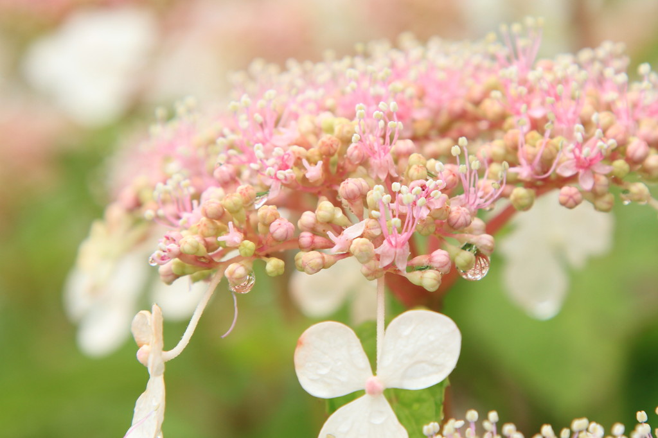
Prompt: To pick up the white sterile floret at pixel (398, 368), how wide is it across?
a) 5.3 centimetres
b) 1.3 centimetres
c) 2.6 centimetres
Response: c)

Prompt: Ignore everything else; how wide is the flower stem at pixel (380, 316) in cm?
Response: 0.1 centimetres.

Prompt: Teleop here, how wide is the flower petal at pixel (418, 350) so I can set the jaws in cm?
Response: 1.3 centimetres.

